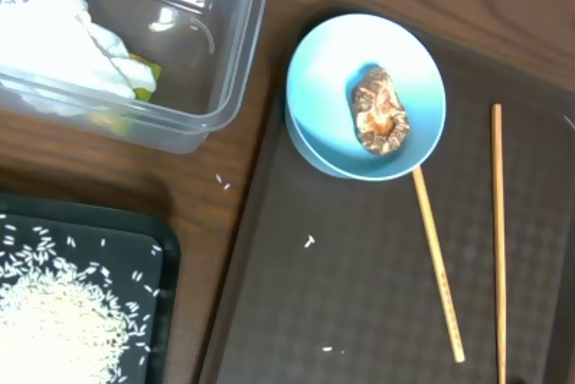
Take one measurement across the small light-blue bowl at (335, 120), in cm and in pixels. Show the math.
Actual size ≈ 11.8 cm
Edge pixels: (286, 97), (446, 97)
Size in the image = 446 − 286 = 160 px
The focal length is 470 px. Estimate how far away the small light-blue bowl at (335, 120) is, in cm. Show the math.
Depth = focal length × actual size / size in the image = 470 × 11.8 / 160 = 34.7 cm
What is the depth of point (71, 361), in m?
0.318
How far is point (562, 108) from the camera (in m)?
0.415
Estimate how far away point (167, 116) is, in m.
0.253
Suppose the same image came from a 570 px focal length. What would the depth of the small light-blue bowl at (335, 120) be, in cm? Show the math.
Depth = focal length × actual size / size in the image = 570 × 11.8 / 160 = 42.0 cm
